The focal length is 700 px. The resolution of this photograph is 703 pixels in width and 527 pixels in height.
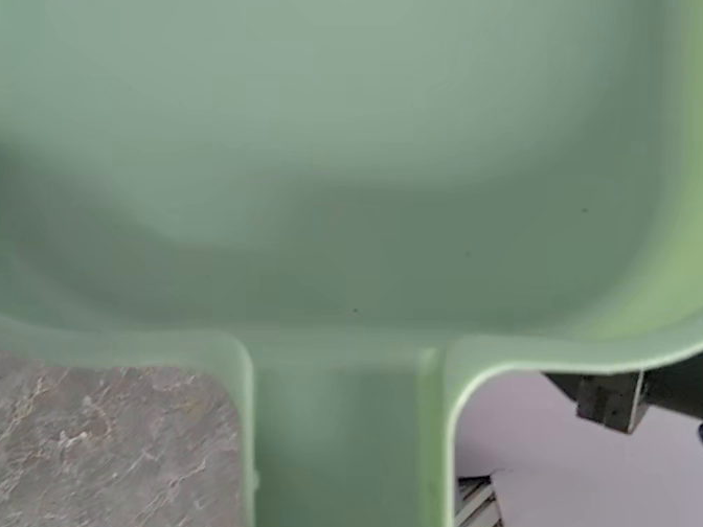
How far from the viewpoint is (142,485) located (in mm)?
447

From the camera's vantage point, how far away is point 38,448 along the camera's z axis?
39.6 cm

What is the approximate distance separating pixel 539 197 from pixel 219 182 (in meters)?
0.058

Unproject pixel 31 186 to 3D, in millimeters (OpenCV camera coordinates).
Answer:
(-55, -12, 119)

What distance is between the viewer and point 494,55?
131 millimetres

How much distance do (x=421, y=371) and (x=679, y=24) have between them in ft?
0.287

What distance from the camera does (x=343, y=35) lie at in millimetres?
129

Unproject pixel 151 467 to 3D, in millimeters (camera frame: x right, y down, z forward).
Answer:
(-130, 123, 455)

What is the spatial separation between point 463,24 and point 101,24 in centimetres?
6.6

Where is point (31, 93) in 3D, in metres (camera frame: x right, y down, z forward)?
(-0.056, -0.028, 0.121)

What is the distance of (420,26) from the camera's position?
0.130 meters

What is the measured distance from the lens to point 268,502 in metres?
0.084

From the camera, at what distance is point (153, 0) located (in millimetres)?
126

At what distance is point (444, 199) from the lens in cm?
12.9

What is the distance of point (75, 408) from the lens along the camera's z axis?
0.421 metres
